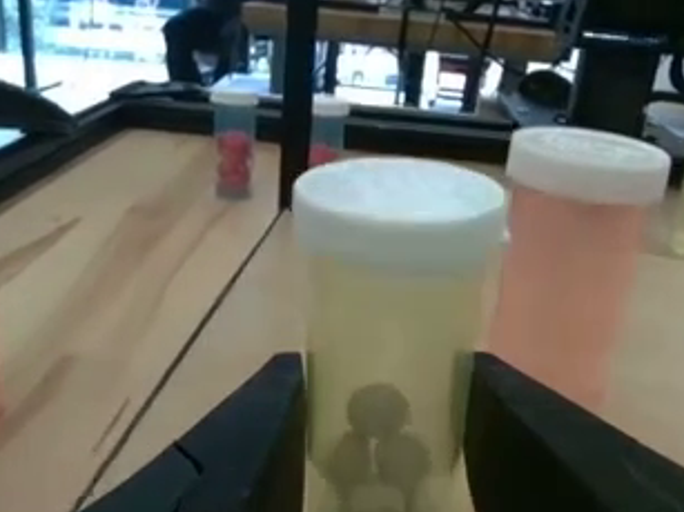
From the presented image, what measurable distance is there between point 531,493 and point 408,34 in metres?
1.711

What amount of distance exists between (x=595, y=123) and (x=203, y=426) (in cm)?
50.4

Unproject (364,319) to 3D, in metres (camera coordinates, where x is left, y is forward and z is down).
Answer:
(-0.003, 0.094, 0.008)

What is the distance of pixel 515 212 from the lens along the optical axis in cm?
13.7

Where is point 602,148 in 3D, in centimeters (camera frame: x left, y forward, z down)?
(-4.6, 13.0, -1.9)

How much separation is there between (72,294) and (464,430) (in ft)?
0.713

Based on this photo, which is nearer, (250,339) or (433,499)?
(433,499)

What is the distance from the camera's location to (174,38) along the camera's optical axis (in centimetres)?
309.6

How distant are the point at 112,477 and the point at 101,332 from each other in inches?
3.09

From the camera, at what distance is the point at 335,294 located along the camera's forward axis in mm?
95

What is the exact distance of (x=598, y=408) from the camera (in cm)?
15.3

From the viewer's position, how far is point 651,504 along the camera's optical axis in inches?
2.47

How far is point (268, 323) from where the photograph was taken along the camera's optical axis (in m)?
0.279

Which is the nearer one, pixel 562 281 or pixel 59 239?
pixel 562 281

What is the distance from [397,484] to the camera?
0.104m

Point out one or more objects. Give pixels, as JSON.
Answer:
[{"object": "clear yellowish bottle", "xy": [395, 379]}]

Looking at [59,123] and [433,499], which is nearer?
[433,499]

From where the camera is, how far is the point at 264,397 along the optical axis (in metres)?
0.088
